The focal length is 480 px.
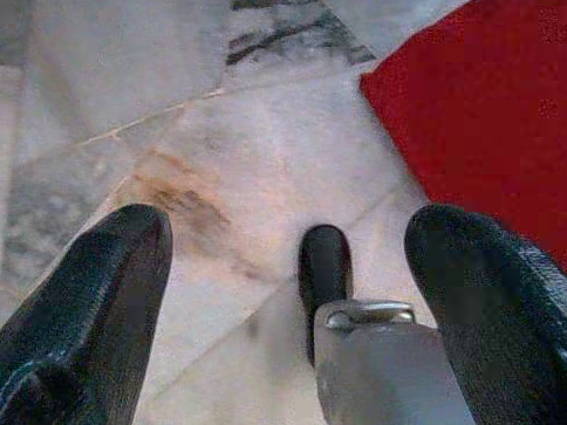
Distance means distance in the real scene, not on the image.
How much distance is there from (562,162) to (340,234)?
270 millimetres

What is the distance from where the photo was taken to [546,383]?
63 mm

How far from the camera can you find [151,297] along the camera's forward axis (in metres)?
0.090

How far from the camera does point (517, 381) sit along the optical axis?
0.069 meters

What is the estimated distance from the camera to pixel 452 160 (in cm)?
57.9

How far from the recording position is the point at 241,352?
2.093ft

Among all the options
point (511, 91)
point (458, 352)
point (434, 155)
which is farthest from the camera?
point (434, 155)

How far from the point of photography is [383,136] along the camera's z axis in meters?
0.651

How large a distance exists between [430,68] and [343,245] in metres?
0.245

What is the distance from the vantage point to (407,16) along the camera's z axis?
660 millimetres

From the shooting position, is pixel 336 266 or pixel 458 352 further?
pixel 336 266

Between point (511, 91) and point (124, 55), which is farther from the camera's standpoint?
point (124, 55)

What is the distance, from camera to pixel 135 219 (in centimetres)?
8.7

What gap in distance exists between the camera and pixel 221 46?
2.130 feet

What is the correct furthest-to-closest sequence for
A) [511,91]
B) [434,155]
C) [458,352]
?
1. [434,155]
2. [511,91]
3. [458,352]

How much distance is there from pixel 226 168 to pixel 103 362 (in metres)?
0.590

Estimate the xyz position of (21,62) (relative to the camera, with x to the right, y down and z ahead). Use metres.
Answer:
(-0.373, -0.214, 0.644)

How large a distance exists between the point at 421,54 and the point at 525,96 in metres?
0.139

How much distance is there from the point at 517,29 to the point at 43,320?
1.699 ft

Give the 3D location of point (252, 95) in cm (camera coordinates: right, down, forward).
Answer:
(-4.4, -16.3, 64.9)

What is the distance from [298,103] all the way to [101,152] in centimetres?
28.1

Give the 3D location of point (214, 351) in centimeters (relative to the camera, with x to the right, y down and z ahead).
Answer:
(-9.3, 18.5, 63.7)
